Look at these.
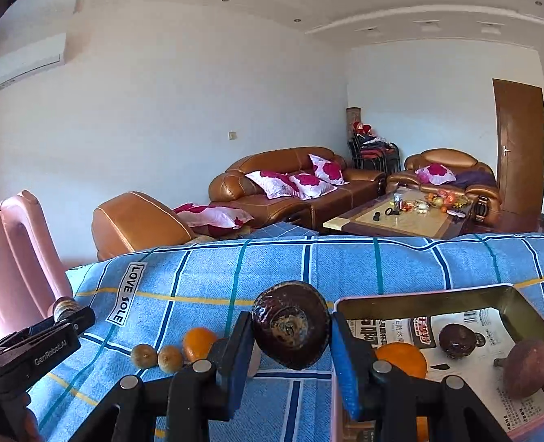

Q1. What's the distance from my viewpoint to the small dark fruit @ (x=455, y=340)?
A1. 14.8 centimetres.

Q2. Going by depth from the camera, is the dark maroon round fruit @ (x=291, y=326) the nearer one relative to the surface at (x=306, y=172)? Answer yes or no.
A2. Yes.

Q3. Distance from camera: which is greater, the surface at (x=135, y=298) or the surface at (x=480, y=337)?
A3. The surface at (x=135, y=298).

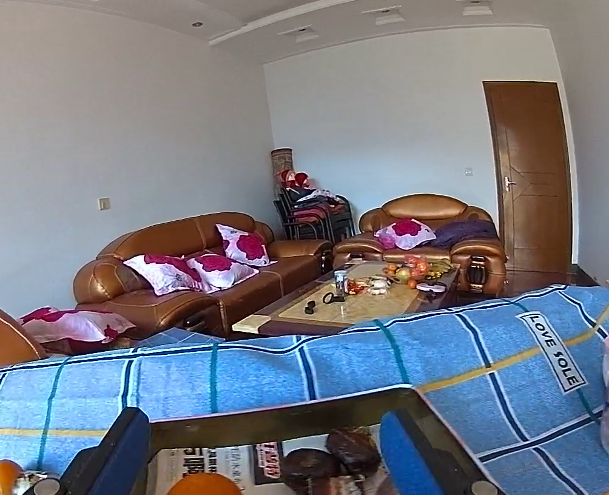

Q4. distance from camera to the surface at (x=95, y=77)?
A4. 239.8 centimetres.

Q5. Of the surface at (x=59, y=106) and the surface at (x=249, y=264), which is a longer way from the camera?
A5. The surface at (x=249, y=264).

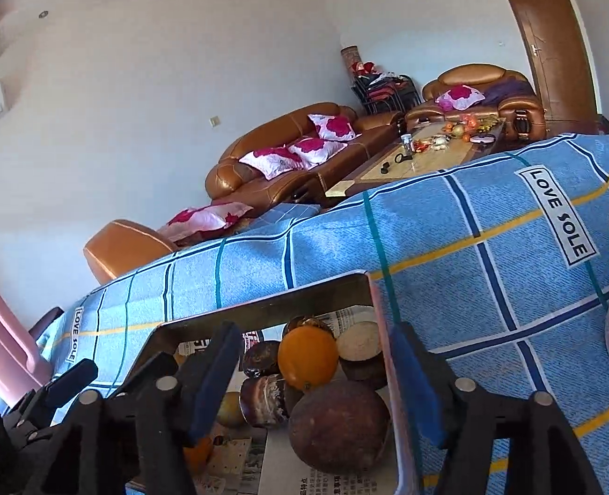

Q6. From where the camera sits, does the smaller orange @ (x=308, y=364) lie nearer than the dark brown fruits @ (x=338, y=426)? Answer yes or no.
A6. No.

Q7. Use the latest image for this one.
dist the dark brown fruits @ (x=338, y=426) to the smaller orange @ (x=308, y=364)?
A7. 4.1 centimetres.

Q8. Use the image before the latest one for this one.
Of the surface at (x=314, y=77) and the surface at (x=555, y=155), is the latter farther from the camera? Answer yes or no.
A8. No.

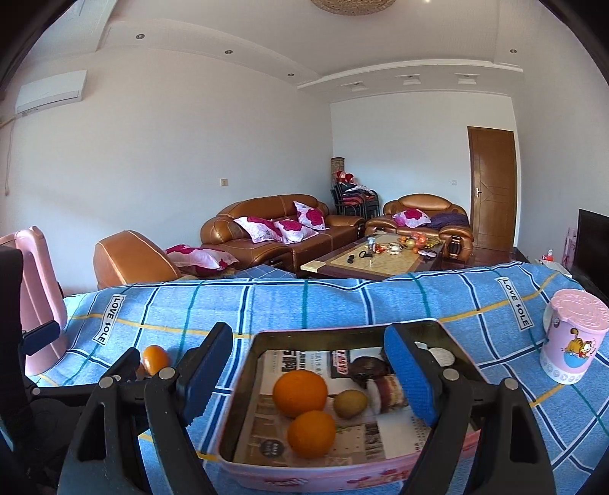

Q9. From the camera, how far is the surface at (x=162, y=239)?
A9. 203.3 centimetres.

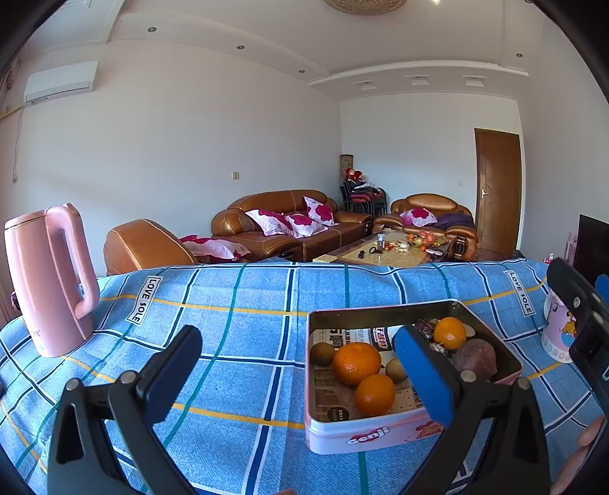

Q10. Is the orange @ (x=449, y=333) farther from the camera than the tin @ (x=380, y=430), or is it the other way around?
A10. The orange.

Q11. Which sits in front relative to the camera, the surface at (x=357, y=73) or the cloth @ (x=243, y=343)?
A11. The cloth @ (x=243, y=343).

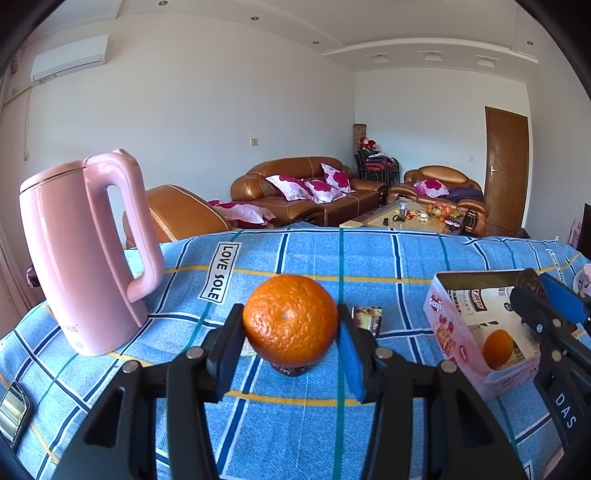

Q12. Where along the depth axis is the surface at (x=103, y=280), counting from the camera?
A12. 18.5 centimetres.

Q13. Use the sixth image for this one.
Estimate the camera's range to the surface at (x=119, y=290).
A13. 20.5 centimetres.

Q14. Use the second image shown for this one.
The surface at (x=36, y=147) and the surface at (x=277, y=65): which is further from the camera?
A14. The surface at (x=277, y=65).

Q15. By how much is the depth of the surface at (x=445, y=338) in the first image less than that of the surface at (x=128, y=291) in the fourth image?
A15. 15.5 centimetres.

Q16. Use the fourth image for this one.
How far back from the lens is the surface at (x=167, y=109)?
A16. 173.8 centimetres.

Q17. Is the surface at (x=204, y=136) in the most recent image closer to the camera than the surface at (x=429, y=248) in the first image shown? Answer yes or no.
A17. No.

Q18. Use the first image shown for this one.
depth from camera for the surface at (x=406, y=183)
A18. 287.0 centimetres.

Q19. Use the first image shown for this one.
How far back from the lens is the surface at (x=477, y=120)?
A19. 260.9 centimetres.

